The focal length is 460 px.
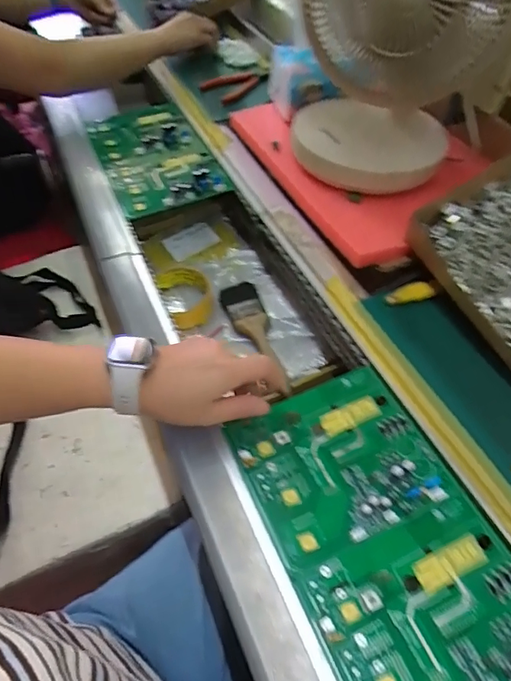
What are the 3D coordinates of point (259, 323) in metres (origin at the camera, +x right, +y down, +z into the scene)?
(0.005, -0.022, 0.582)

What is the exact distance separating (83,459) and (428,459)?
460 mm

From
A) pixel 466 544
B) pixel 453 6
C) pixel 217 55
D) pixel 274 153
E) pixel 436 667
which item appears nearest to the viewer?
pixel 436 667

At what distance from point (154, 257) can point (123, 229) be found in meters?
0.083

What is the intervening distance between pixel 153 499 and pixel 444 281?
445 mm

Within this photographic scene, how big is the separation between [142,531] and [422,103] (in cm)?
63.7

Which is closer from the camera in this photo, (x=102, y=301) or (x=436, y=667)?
(x=436, y=667)

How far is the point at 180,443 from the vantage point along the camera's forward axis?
419mm

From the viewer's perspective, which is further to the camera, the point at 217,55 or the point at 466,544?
the point at 217,55

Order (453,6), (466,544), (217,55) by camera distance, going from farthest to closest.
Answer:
(217,55), (453,6), (466,544)

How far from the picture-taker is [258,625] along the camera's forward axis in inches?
12.61

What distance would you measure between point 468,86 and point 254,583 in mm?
552

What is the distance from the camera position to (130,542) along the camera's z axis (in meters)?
0.625

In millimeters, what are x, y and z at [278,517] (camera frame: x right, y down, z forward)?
(18, 144, 375)

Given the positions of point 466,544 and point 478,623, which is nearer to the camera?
point 478,623

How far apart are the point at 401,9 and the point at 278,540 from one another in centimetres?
48.4

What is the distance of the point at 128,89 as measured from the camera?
90.3 centimetres

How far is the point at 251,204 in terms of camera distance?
608mm

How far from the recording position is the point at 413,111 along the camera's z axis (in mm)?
547

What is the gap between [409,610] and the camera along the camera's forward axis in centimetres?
33.3

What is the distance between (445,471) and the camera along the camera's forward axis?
39.5 centimetres

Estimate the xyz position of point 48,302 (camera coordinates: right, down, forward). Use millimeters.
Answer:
(-337, -62, 752)

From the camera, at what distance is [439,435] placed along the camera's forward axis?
404mm
